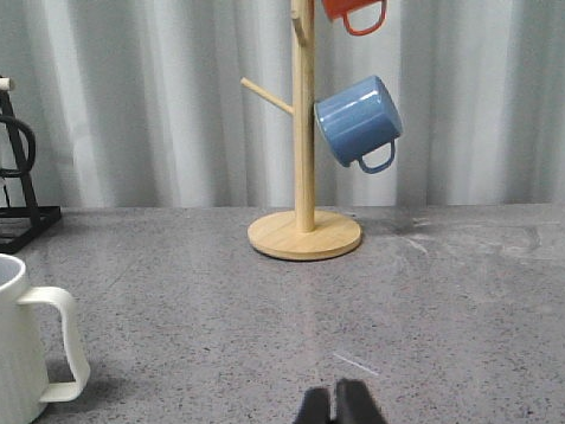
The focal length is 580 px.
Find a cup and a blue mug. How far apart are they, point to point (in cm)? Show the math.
Cup: at (4, 387), depth ≈ 34.4 cm
Blue mug: at (359, 121), depth ≈ 55.2 cm
Difference in the image plane ≈ 30.3 cm
Depth difference = 55.2 - 34.4 = 20.8 cm
Distance = √(difference in the image plane² + depth difference²) = √(30.3² + 20.8²) = 36.8 cm
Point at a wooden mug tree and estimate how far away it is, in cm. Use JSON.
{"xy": [306, 233], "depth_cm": 63.5}
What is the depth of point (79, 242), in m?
0.66
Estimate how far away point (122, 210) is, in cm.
76.5
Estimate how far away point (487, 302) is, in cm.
50.6
